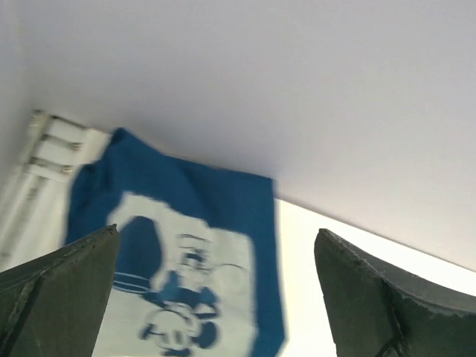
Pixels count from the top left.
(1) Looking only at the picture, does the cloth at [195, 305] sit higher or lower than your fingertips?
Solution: In the picture, the cloth at [195, 305] appears lower than the fingertips.
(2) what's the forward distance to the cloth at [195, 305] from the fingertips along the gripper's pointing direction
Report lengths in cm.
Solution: 3.9 centimetres along the approach axis.
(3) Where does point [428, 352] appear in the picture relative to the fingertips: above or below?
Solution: In the picture, point [428, 352] is below the fingertips.
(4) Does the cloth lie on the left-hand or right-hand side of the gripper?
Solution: Left, that's it.
